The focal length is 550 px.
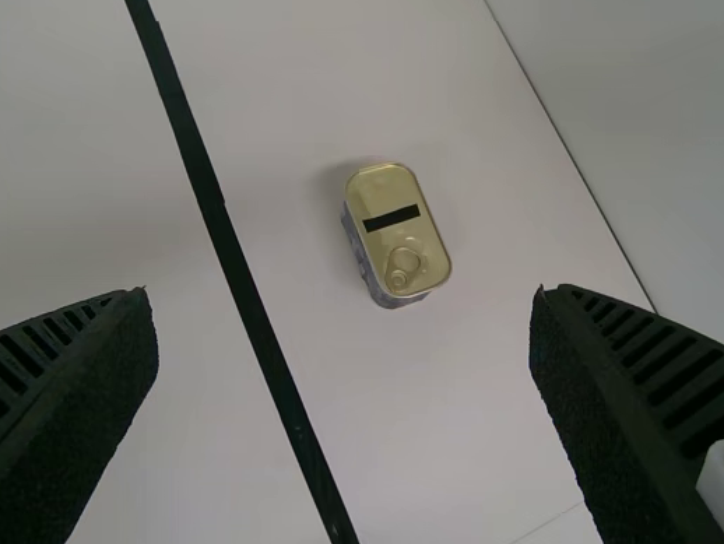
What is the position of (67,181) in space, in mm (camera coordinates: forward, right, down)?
(417, -221, -68)

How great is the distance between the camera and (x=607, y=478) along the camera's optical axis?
3.06 inches

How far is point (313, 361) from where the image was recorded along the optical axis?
0.40 m

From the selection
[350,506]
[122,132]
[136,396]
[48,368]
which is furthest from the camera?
[122,132]

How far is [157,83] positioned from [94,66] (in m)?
0.05

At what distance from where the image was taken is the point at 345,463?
1.267 feet

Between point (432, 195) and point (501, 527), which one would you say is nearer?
point (501, 527)

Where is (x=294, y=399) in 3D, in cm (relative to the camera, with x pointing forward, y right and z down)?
(39.4, -4.8, 9.1)

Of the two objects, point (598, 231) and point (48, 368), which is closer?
point (48, 368)

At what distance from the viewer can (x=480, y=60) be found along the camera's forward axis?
0.51 meters

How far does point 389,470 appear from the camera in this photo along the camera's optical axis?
15.32 inches

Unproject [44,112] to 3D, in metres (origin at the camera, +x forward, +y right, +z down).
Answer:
(0.430, -0.246, -0.124)

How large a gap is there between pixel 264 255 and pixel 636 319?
35.1 centimetres

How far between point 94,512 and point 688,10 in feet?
1.65

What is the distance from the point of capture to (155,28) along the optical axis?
0.47m

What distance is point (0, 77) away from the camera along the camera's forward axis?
434 mm

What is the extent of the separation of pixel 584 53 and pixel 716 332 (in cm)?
24.4

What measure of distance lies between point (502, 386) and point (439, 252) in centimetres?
11.8

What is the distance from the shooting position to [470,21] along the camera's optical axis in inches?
20.48

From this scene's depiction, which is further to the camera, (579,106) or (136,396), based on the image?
(579,106)

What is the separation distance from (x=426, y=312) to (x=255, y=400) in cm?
14.4

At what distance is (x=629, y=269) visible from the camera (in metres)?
0.47

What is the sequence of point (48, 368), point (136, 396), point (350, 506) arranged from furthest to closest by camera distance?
point (350, 506) > point (136, 396) > point (48, 368)
